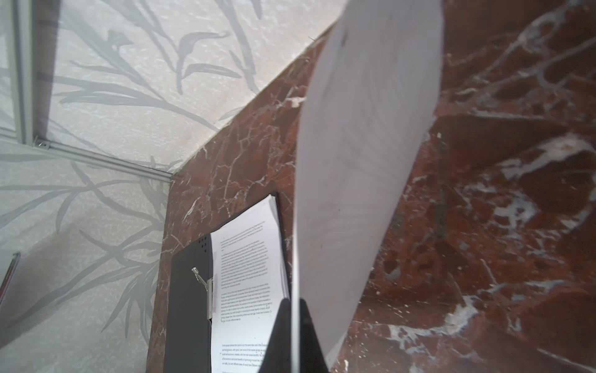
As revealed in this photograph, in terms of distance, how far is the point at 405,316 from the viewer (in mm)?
218

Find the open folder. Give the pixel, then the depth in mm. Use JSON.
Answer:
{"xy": [187, 307], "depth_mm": 535}

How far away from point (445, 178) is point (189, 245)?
0.609 meters

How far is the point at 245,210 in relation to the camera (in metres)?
0.436

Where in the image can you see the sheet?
(364, 162)

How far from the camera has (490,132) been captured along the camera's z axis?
0.664ft

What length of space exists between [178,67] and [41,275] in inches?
26.81

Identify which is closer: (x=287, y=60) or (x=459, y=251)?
(x=459, y=251)

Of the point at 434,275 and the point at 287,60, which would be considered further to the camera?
the point at 287,60

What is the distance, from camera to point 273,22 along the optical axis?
1.348ft

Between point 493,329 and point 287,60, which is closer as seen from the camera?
point 493,329

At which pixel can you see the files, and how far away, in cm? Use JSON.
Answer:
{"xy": [248, 274], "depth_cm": 39.5}

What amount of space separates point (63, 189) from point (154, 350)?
55.9 centimetres

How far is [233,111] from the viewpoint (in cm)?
60.9

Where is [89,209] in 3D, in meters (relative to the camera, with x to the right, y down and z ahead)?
(-0.679, 0.068, 0.712)

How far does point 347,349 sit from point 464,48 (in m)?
0.349

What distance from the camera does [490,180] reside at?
19.5 cm

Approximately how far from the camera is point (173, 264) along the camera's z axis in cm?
64.9

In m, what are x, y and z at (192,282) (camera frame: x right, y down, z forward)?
(-0.250, 0.227, 0.540)

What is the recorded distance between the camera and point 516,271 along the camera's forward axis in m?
0.173
